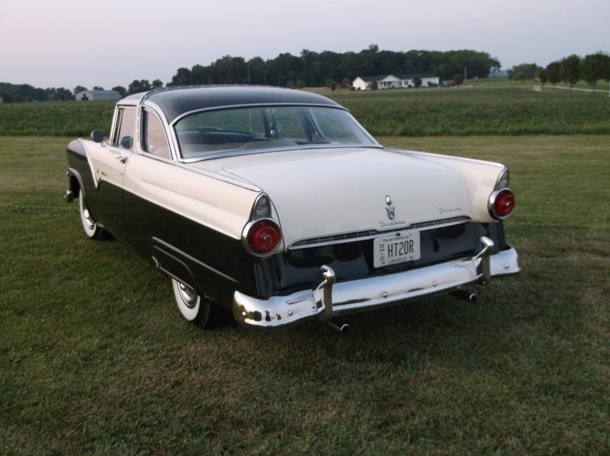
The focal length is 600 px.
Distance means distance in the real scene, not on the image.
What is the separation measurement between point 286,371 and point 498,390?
1.08m

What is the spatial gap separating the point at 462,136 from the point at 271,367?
589 inches

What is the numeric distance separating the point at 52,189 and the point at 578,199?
725cm

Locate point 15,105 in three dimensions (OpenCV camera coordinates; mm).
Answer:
(-30657, -13006, 64011)

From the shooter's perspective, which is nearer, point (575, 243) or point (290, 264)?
point (290, 264)

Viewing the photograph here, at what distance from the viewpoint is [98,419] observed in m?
2.77

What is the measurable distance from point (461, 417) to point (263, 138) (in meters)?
2.35

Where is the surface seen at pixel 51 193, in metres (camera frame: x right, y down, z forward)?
(-3.62, -0.49, 8.61)

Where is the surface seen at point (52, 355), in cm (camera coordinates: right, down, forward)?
(-144, 72, 344)

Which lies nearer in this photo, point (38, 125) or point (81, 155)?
point (81, 155)

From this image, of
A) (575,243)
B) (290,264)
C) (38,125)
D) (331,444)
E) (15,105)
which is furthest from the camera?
(15,105)

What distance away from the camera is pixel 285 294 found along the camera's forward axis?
298cm

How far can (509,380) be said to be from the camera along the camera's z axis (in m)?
3.06

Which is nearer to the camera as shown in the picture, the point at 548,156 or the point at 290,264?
the point at 290,264

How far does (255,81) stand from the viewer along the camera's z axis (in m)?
12.1

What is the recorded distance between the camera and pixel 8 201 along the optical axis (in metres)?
8.00

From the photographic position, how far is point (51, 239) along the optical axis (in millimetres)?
6064

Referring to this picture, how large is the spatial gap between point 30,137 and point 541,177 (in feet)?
53.3

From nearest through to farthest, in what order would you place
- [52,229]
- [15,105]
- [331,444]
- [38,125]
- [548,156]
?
[331,444] < [52,229] < [548,156] < [38,125] < [15,105]

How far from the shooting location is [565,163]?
10512mm

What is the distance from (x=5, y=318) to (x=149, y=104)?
178 centimetres

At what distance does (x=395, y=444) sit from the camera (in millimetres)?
2549

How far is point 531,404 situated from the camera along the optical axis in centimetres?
284
